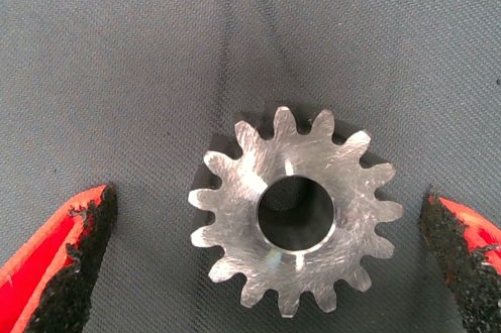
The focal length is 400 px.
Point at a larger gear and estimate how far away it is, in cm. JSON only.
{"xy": [292, 153], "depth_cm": 7.7}
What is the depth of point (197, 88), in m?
0.101
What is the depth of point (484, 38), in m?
0.099
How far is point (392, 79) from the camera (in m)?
0.100
